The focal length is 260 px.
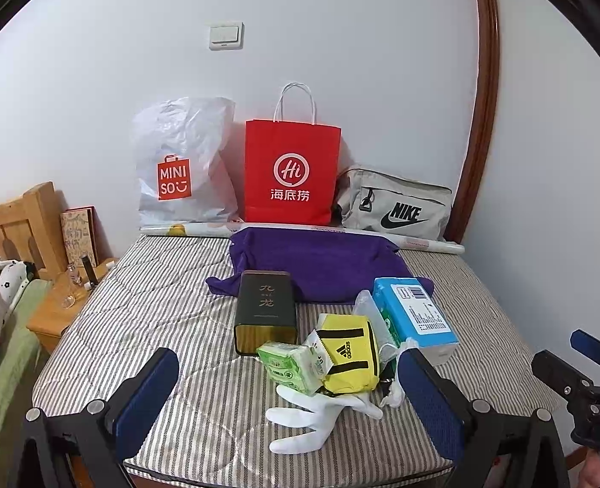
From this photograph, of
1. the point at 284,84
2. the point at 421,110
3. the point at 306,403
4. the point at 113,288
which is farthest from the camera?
the point at 421,110

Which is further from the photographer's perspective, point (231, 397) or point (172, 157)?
point (172, 157)

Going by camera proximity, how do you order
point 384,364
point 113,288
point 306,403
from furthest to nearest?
point 113,288, point 384,364, point 306,403

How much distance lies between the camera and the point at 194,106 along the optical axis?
20.03 inches

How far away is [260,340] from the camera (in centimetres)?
31.5

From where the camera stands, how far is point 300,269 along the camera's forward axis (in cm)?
51.9

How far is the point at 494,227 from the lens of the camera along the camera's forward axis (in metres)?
0.67

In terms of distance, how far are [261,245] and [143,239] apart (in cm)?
30.8

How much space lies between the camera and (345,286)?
440 millimetres

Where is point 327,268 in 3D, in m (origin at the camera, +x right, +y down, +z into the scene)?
(0.057, 0.050, 0.535)

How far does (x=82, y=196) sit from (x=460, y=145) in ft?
4.27

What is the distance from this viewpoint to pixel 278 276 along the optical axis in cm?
39.6

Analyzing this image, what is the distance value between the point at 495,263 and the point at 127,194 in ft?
3.87

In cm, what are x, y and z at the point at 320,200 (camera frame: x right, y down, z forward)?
(5.4, -11.2, 66.6)

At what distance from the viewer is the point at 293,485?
182mm

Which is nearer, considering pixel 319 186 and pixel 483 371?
pixel 483 371

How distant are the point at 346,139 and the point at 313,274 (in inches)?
16.84

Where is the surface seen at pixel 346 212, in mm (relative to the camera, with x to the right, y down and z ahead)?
(128, -87, 712)

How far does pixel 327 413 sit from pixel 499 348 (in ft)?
1.26

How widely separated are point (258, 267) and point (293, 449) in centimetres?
34.2

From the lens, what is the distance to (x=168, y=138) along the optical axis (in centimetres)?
51.5

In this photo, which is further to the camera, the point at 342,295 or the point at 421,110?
the point at 421,110

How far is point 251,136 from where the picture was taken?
57.9 centimetres
